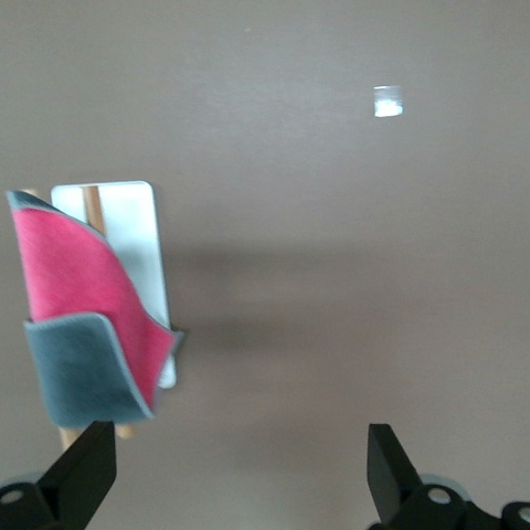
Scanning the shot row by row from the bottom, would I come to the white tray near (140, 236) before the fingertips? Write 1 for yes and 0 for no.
0.

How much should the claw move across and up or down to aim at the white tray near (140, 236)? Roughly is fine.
Move 13 cm left and 7 cm up.

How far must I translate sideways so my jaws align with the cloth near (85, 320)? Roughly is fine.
15 cm left, more or less.

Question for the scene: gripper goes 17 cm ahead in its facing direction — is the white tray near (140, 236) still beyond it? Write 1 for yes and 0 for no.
1

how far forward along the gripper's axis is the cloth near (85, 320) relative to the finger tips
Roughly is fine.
About 20 cm.

